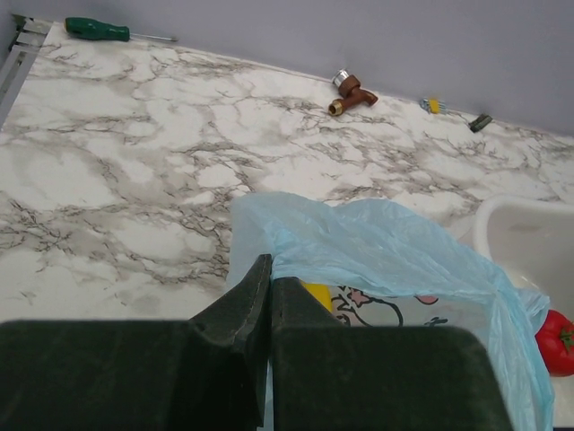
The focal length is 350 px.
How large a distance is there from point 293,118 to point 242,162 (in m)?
0.135

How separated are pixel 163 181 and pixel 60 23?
330 mm

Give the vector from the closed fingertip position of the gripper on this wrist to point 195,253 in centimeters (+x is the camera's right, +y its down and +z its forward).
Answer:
(-10.6, 2.2, 26.9)

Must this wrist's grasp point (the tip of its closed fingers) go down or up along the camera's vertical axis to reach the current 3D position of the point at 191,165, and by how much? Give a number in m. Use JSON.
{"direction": "up", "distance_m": 0.092}

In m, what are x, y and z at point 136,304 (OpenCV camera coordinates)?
(-0.163, 0.091, 0.373)

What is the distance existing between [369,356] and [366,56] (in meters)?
0.684

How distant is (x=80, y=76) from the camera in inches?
19.57

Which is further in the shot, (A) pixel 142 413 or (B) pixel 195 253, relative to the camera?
(B) pixel 195 253

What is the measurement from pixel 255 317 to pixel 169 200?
39.1cm

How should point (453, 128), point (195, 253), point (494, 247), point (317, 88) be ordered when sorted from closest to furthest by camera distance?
1. point (195, 253)
2. point (494, 247)
3. point (317, 88)
4. point (453, 128)

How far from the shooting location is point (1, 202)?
0.383 metres

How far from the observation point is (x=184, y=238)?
42.4 cm

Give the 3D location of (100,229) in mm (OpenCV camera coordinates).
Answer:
(-217, 11, 400)

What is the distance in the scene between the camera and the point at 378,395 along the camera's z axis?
2.9 centimetres

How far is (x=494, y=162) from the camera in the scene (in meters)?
0.684

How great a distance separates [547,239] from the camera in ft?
1.582

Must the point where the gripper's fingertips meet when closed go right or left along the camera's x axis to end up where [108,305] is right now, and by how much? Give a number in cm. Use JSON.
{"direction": "left", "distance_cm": 18.3}

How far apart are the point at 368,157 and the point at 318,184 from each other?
0.118 meters

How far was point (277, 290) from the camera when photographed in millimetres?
103

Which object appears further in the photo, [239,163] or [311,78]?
[311,78]

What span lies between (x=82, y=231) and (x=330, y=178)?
339 mm

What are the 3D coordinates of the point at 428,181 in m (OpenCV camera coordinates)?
(0.238, -0.065, 0.601)

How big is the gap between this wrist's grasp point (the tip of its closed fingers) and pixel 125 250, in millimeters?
306

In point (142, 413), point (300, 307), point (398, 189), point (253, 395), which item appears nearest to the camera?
point (142, 413)

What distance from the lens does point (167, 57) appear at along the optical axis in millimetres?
566

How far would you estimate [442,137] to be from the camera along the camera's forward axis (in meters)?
0.674
